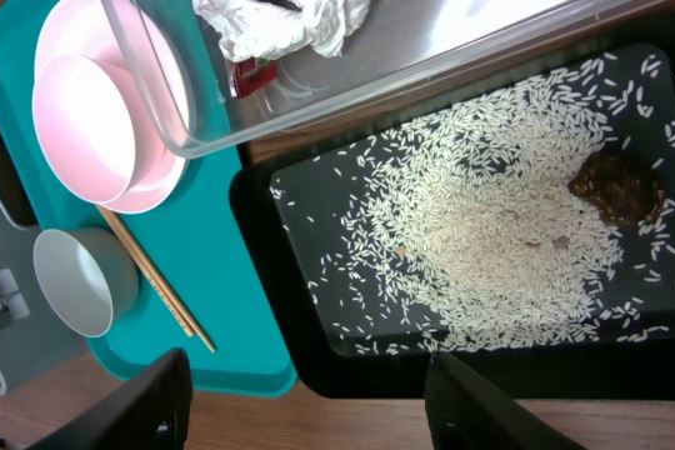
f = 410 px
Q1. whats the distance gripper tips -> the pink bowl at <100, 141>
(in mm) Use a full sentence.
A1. Measured at the fingertips, my distance to the pink bowl at <100, 141> is 366mm.

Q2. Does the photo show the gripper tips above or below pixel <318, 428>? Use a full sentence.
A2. In the photo, the gripper tips are above pixel <318, 428>.

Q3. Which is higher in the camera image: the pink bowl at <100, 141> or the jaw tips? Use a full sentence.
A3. The pink bowl at <100, 141> is higher in the camera image.

